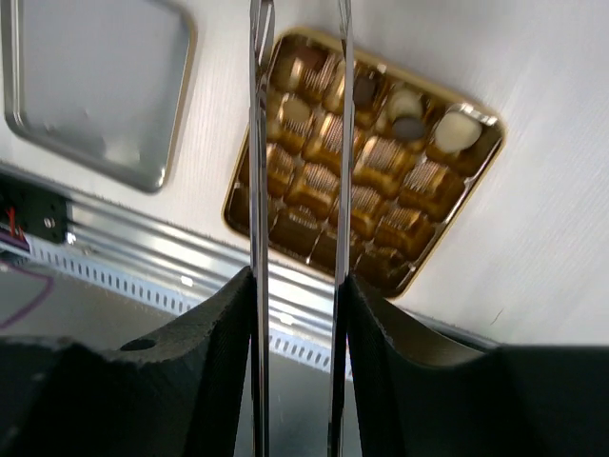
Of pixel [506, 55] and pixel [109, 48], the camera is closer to pixel [506, 55].
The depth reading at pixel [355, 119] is 11.8 inches.
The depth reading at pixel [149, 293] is 18.8 inches.
